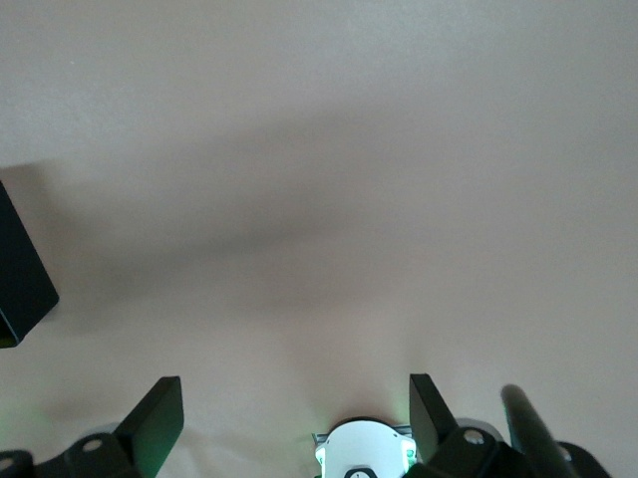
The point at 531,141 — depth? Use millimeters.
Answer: That's 481 mm.
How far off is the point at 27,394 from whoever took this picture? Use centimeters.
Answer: I'd estimate 73.9 cm.
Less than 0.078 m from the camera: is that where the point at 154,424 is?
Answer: no
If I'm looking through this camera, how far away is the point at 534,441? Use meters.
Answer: 0.104 m, roughly.
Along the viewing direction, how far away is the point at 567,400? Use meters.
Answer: Its depth is about 0.650 m.
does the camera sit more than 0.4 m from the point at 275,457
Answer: yes
